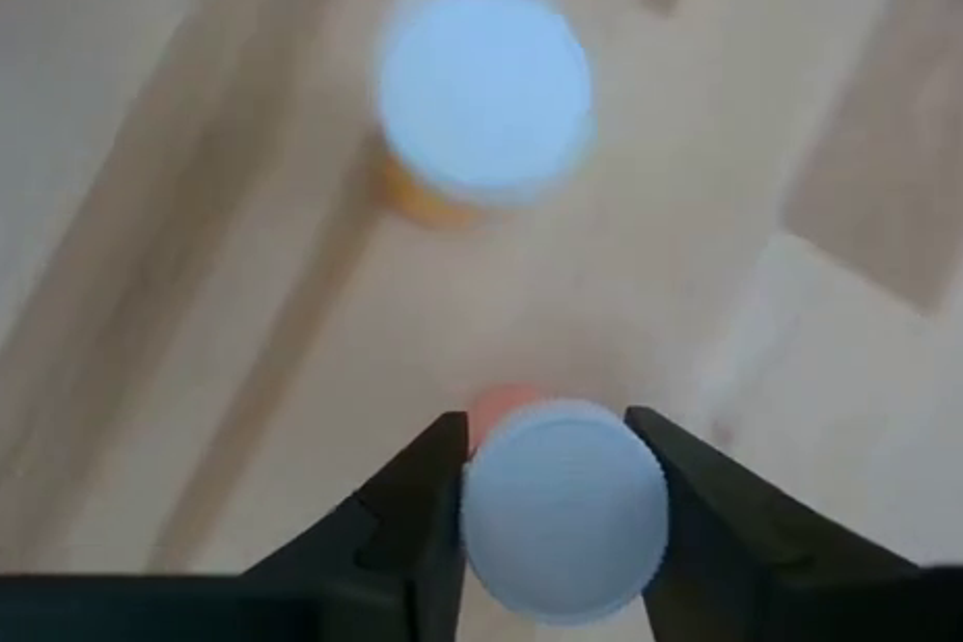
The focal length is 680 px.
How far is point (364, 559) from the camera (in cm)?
6.1
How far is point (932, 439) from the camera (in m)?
0.158
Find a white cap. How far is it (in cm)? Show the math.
Pixel: (563, 505)
Edges: (564, 402), (564, 624)
Apparent size = 624 − 402 = 222 px
Real size ≈ 2.6 cm
Distance from the camera = focal length × real size / apparent size = 680 × 2.6 / 222 = 8.0 cm
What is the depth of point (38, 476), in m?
0.130
